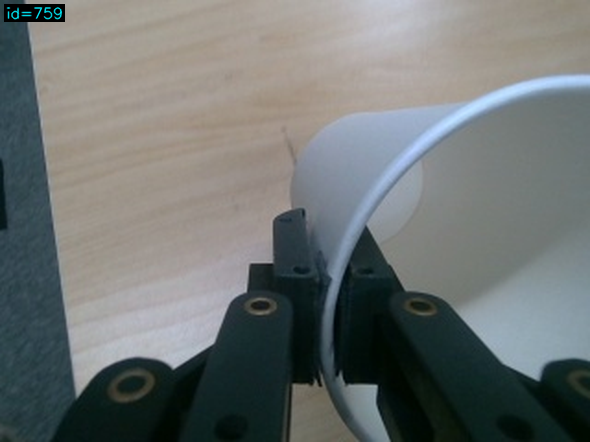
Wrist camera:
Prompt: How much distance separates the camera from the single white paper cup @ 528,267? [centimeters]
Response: around 15.7 cm

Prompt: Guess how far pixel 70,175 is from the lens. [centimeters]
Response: around 24.5 cm

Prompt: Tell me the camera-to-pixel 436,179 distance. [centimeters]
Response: around 18.8 cm

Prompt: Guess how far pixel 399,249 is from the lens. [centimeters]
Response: around 20.0 cm

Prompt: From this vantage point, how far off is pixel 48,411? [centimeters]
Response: around 77.5 cm

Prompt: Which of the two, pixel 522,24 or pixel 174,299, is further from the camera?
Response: pixel 522,24

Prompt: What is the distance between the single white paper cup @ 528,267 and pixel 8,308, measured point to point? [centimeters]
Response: around 101.0 cm

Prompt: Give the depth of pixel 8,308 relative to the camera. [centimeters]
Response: around 84.2 cm

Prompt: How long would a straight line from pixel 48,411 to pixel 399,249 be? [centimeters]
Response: around 87.7 cm

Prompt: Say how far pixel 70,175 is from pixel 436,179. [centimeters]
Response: around 21.4 cm

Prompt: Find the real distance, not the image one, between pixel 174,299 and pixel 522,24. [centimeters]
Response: around 30.7 cm

